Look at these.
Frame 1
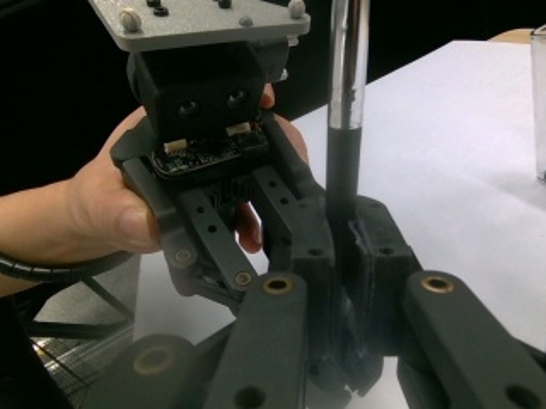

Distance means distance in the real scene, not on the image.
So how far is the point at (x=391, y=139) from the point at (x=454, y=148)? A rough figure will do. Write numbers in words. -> seven centimetres
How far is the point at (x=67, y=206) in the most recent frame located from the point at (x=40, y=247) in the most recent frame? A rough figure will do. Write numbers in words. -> four centimetres
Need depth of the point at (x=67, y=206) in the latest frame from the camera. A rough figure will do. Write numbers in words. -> twenty-one centimetres
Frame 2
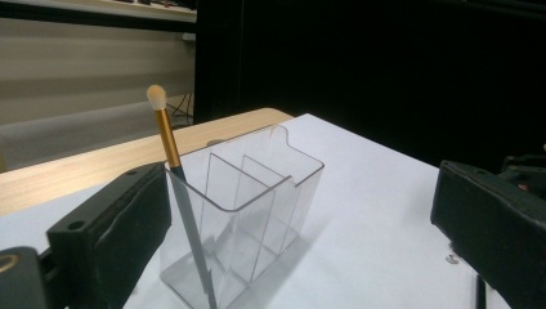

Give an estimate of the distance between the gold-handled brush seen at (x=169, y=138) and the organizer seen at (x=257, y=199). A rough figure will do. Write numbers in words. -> six centimetres
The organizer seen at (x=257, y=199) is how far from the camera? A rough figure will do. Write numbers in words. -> sixteen centimetres
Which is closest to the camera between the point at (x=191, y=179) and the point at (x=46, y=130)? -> the point at (x=191, y=179)
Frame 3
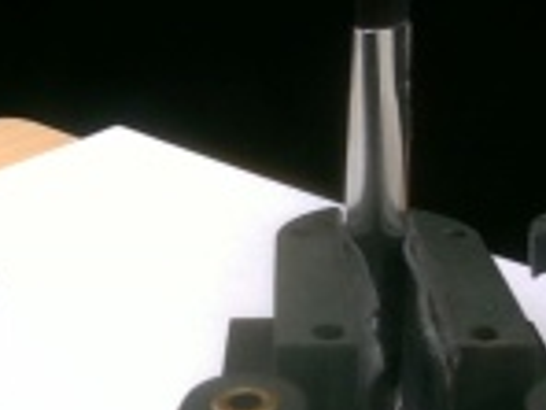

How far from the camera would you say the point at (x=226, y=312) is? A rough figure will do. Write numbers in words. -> forty-one centimetres
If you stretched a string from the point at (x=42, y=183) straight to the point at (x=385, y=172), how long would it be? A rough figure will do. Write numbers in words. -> forty-four centimetres
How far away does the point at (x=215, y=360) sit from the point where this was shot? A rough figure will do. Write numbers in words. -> thirty-seven centimetres
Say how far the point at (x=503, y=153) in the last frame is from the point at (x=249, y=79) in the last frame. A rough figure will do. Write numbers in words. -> forty-one centimetres
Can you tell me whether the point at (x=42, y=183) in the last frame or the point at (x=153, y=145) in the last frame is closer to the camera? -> the point at (x=42, y=183) in the last frame
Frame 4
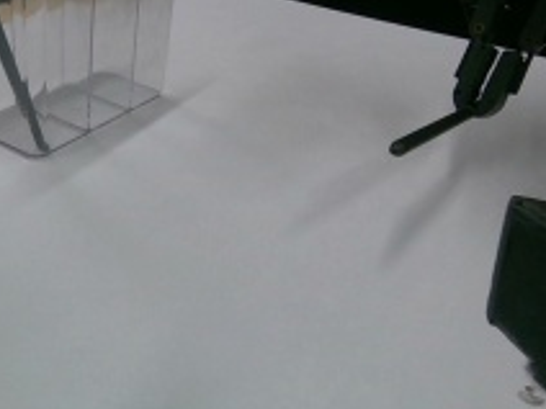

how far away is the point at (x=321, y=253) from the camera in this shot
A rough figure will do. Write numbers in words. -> twenty-seven centimetres
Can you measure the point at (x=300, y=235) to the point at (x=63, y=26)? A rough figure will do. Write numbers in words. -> fifteen centimetres
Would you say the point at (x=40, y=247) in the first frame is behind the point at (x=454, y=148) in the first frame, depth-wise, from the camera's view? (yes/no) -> no
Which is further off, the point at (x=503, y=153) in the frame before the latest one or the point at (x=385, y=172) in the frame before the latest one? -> the point at (x=503, y=153) in the frame before the latest one
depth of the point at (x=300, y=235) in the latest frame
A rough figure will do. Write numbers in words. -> twenty-eight centimetres
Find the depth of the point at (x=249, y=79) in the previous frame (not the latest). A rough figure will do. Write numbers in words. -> one hundred twenty-seven centimetres
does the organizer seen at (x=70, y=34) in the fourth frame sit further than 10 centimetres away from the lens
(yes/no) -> yes
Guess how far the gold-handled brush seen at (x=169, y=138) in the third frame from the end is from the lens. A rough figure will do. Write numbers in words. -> sixteen centimetres
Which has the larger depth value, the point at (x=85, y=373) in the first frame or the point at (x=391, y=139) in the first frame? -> the point at (x=85, y=373) in the first frame
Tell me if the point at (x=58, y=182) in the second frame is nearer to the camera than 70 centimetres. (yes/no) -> yes
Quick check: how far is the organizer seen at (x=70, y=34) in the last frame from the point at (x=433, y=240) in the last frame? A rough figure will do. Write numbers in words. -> twenty-one centimetres
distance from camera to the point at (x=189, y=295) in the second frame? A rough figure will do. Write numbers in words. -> nineteen centimetres
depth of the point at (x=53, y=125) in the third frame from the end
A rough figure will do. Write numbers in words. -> one hundred forty-seven centimetres
